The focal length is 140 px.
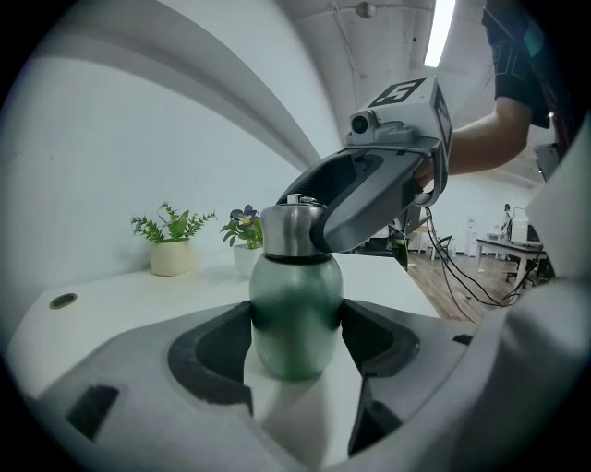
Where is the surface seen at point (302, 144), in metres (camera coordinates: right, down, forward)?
(0.055, -0.677, 0.935)

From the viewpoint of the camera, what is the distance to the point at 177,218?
31.1 cm

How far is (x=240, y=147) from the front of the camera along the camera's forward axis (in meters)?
0.559

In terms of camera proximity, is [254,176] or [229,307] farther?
[254,176]

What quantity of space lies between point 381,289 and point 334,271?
22.6cm

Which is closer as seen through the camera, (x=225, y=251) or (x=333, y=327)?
(x=333, y=327)

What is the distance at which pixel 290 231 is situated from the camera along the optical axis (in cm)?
7.6

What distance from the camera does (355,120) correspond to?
0.114 m

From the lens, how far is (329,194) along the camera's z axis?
151mm

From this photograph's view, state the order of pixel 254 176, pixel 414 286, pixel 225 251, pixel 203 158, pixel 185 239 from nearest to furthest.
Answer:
pixel 414 286 < pixel 185 239 < pixel 203 158 < pixel 225 251 < pixel 254 176

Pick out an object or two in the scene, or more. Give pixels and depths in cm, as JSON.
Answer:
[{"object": "steel lid", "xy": [291, 230], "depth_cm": 7.6}, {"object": "green travel cup", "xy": [295, 313], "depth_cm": 7.0}, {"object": "potted green plant", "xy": [174, 253], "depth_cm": 26.6}]

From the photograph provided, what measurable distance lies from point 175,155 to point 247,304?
1.677 ft

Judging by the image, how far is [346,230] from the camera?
0.072m

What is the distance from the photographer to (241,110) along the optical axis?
51.2cm

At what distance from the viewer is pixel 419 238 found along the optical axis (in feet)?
10.133

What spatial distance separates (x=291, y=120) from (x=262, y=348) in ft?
3.098

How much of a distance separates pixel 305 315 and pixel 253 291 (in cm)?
3.5

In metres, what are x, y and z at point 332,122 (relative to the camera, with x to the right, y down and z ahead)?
(0.596, -1.777, 1.805)
